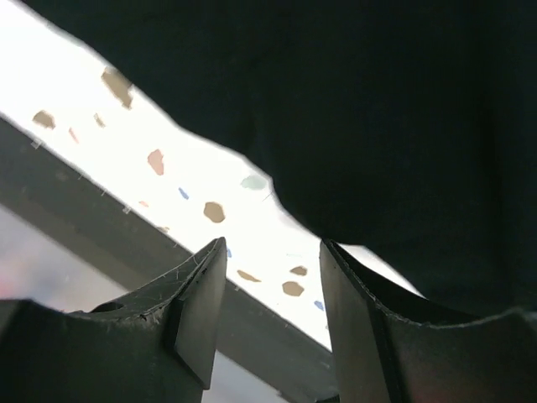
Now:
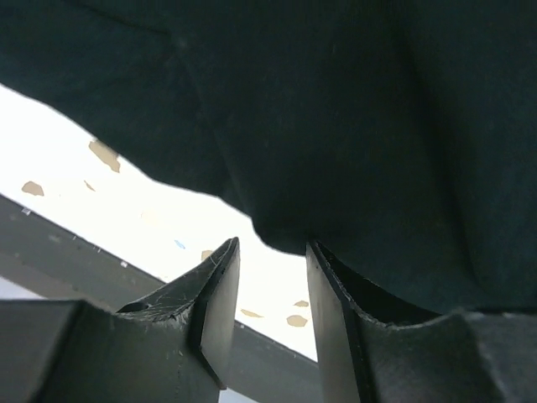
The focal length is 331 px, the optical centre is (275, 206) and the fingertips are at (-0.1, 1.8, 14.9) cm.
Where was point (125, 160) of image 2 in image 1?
[143, 98]
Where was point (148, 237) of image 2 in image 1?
[153, 183]
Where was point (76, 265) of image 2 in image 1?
[80, 207]
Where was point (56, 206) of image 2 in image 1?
[65, 142]
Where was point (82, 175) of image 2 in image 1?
[93, 109]
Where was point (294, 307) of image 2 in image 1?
[290, 274]
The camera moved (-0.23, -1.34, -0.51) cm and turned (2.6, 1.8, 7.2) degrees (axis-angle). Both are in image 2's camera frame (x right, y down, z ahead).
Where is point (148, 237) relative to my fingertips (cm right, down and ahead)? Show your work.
Same point in image 1: (153, 183)
Lens distortion: small
Corrected for the turn = (153, 183) rotated by (-2.6, -1.8, -7.2) degrees = (140, 214)
Disparity in y = 214 - 237 = -23 px
Pixels from centre = 214 - 206 = 8 px
Depth = (focal length * move down - pixels from centre * move ahead) / disparity = (331 * (-1.34) - 8 * (-0.51)) / (-23) = (-443.54 - (-4.08)) / (-23) = -439.46 / (-23) = 19.1 cm
Right of the camera = (x - centre x) * depth / focal length = (148 - 275) * 19.1 / 331 = -7.3 cm
Down from the camera = (y - centre y) * depth / focal length = (237 - 206) * 19.1 / 331 = 1.8 cm
From the fingertips = (right, down, depth) - fingertips = (-7.3, 1.8, 19.1) - (-0.1, 1.8, 14.9) = (-7.2, 0.0, 4.2) cm
Would closing now pinch that exact spot? no
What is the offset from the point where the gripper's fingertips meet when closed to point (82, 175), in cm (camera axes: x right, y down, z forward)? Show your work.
Same point in image 1: (93, 109)
Lens distortion: small
Corrected for the turn = (93, 109) rotated by (-2.6, -1.8, -7.2) degrees = (71, 148)
Disparity in y = 148 - 175 = -27 px
Pixels from centre = 148 - 206 = -58 px
Depth = (focal length * move down - pixels from centre * move ahead) / disparity = (331 * (-1.34) - (-58) * (-0.51)) / (-27) = (-443.54 - 29.58) / (-27) = -473.12 / (-27) = 17.5 cm
Right of the camera = (x - centre x) * depth / focal length = (82 - 275) * 17.5 / 331 = -10.2 cm
Down from the camera = (y - centre y) * depth / focal length = (175 - 206) * 17.5 / 331 = -1.6 cm
From the fingertips = (right, down, depth) - fingertips = (-10.2, -1.6, 17.5) - (-0.1, 1.8, 14.9) = (-10.1, -3.4, 2.6) cm
Would closing now pinch that exact spot? no
